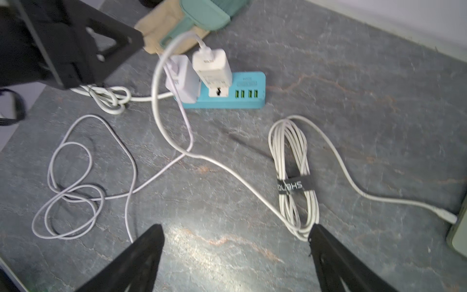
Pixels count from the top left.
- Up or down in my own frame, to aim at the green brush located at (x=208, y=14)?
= up
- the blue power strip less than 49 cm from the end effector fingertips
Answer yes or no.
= yes
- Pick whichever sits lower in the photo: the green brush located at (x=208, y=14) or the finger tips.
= the finger tips
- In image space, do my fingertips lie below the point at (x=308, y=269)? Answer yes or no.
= no
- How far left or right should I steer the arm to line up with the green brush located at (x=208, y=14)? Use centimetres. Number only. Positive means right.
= -5.1
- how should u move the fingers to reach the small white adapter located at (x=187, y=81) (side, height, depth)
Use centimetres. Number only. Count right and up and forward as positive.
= -7.0, 5.6, 19.4
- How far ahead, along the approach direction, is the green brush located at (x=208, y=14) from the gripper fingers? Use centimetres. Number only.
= 32.0
